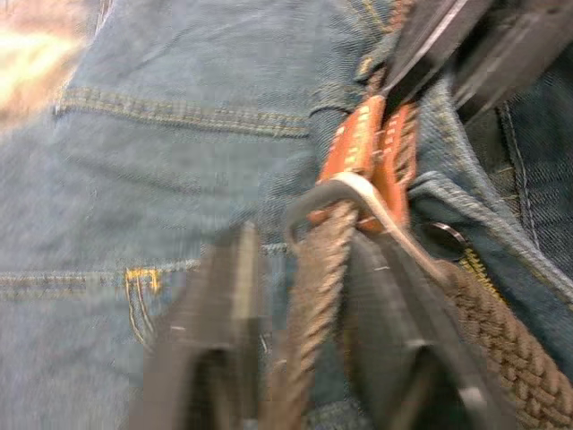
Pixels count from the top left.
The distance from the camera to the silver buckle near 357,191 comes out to three inches.
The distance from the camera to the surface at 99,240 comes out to six inches.
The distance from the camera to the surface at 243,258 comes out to three inches.
